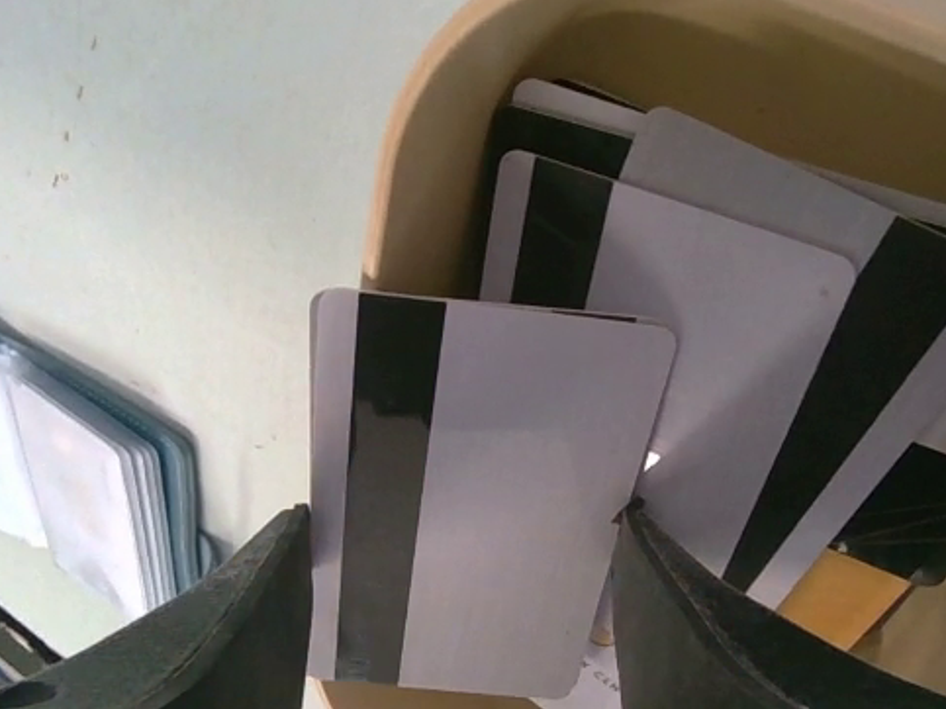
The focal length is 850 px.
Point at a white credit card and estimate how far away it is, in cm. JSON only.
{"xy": [482, 400], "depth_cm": 13.1}
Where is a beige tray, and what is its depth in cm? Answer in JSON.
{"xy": [892, 77], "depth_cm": 11.2}
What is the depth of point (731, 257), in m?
0.12
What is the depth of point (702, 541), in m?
0.14
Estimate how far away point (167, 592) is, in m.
0.29
